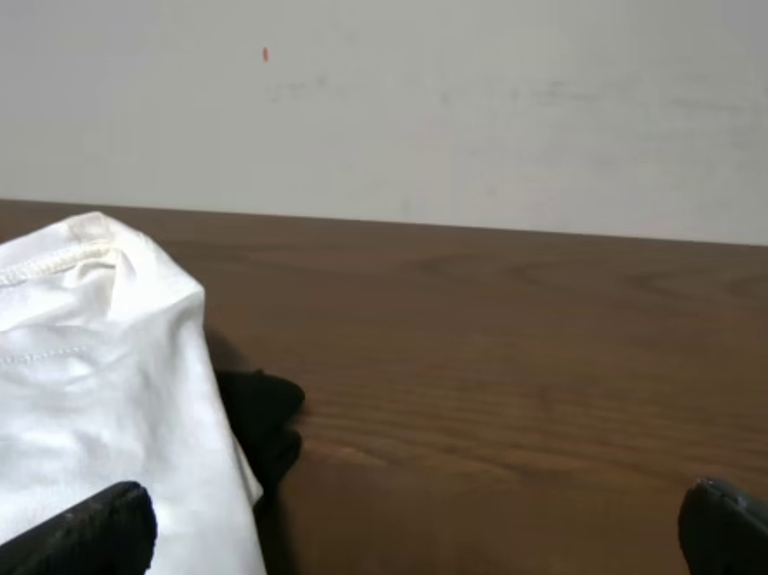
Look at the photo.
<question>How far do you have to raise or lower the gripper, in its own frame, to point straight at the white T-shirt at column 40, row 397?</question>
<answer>0.058 metres down</answer>
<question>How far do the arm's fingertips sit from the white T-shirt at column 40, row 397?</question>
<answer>0.200 metres</answer>
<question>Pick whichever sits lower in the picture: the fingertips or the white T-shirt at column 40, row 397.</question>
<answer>the fingertips</answer>
